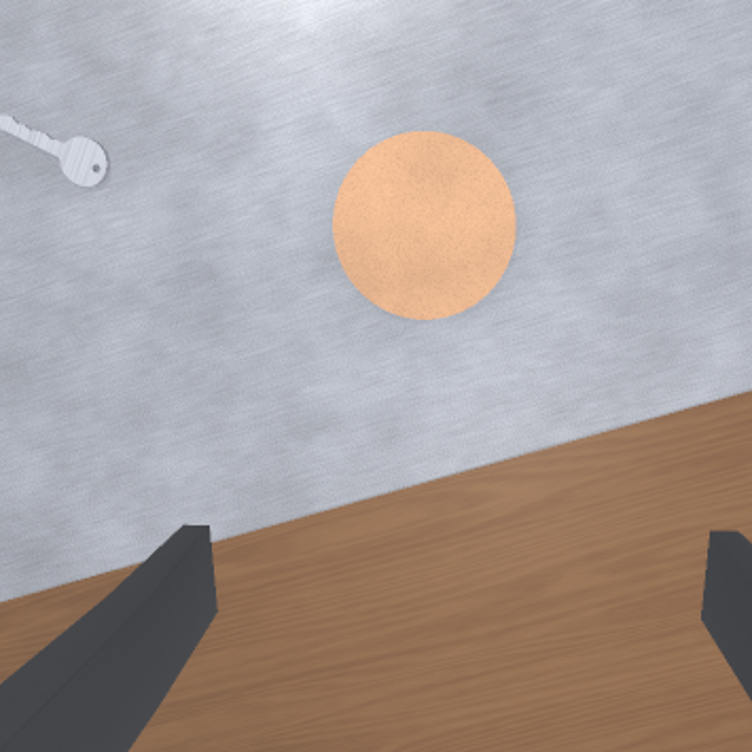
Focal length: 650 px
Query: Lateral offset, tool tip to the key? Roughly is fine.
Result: 7 in left.
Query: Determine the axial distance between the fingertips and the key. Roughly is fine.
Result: Approx. 8 in.
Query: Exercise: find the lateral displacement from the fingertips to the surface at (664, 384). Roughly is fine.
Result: 4 in right.
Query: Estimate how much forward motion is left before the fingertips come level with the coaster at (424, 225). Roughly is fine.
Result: Approx. 8 in.
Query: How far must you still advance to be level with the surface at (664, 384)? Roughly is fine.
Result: Approx. 8 in.
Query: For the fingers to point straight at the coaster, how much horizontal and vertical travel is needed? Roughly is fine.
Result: 1 in left, 3 in up.
